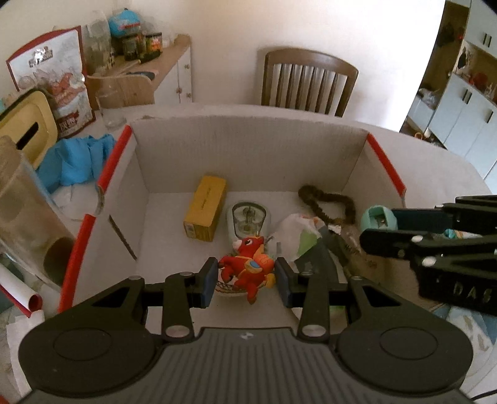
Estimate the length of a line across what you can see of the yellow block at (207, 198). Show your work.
Physical size ~ 7.4 cm
Edge pixels: (196, 238), (214, 176)
Size in pixels = sqrt((214 - 196)**2 + (238 - 176)**2) = 65 px
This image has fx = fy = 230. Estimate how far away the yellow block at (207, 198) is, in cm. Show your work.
Distance = focal length * physical size / size in pixels = 230 * 7.4 / 65 = 26.2 cm
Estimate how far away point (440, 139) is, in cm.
180.6
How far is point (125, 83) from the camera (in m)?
0.415
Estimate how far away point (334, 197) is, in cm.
29.6
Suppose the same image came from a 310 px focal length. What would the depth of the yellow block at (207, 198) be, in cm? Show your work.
Distance = focal length * physical size / size in pixels = 310 * 7.4 / 65 = 35.3 cm
